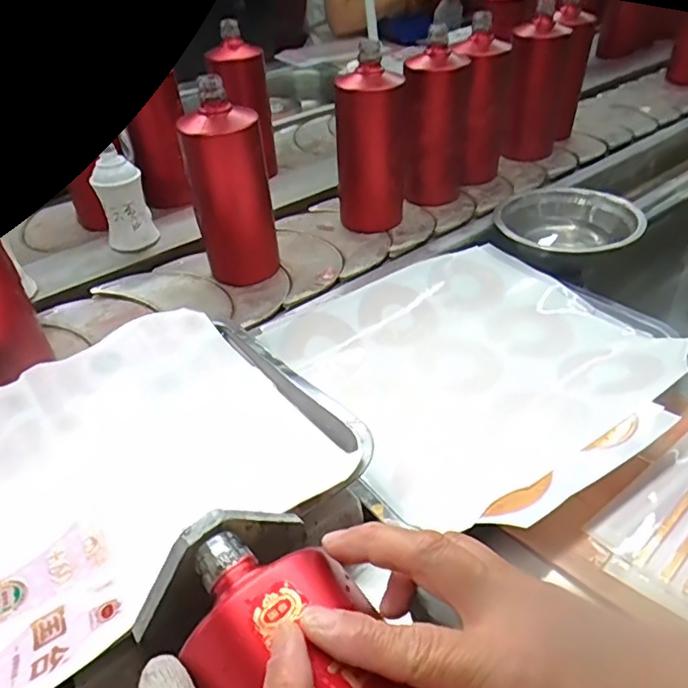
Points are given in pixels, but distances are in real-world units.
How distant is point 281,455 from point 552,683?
25.6 cm

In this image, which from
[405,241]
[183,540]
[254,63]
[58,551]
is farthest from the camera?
[254,63]

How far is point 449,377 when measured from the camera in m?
0.550

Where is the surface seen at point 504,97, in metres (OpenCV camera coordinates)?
(0.242, -0.370, 0.855)

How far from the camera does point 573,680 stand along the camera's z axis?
189mm

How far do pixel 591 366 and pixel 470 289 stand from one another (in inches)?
6.72

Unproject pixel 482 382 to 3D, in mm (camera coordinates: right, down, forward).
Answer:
(130, 36, 533)

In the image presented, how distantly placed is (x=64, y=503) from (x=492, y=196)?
66.0 cm

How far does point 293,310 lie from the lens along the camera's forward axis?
590 mm

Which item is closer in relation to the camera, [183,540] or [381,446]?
[183,540]

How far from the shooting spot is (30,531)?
381 mm

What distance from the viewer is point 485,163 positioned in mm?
844

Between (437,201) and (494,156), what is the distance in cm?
13.0

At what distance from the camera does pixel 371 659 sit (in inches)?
7.96

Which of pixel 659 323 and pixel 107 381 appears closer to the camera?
pixel 107 381

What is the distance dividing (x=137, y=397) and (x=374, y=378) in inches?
8.49

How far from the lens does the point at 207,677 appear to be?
0.220 metres

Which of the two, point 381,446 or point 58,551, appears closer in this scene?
point 58,551

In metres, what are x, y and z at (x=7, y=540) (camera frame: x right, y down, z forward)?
(-0.223, 0.130, 0.377)

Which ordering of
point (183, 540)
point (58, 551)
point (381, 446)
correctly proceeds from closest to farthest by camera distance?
point (183, 540), point (58, 551), point (381, 446)

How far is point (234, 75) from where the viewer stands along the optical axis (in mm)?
815

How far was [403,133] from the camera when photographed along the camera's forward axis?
2.494 feet

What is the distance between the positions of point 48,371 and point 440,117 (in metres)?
0.544
